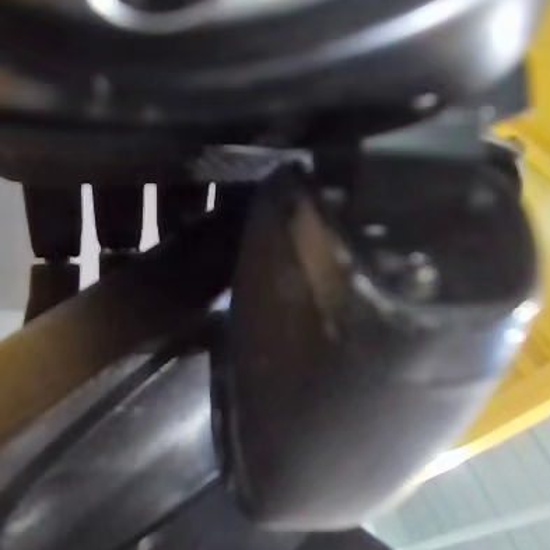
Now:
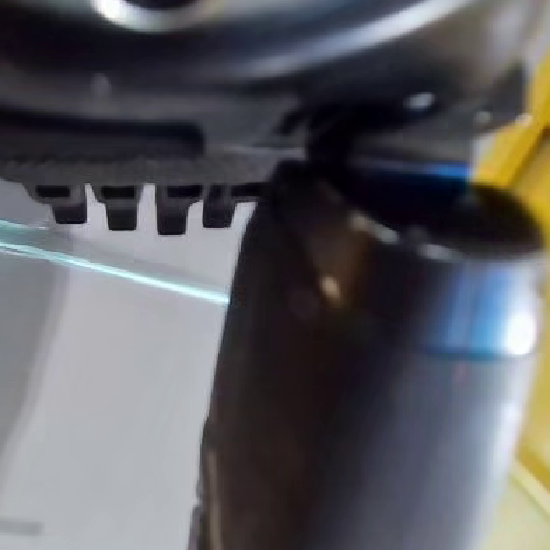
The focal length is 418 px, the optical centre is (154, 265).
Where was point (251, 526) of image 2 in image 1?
on the gripper
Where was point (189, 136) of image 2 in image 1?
on the gripper
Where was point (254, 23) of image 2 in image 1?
moved
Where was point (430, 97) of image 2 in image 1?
on the gripper
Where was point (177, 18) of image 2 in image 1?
moved
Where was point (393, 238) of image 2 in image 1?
on the gripper
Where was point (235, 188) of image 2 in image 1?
on the gripper
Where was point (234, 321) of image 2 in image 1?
on the gripper
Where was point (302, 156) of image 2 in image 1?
on the gripper
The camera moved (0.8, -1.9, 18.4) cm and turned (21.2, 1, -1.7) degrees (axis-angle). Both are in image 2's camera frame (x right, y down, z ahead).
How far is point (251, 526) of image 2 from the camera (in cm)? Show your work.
Same point in image 1: it moves with the camera, so can't triangulate
Depth by eye ≈ 6.1 cm
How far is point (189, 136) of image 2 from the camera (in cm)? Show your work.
Same point in image 1: it moves with the camera, so can't triangulate
Depth by eye ≈ 6.0 cm
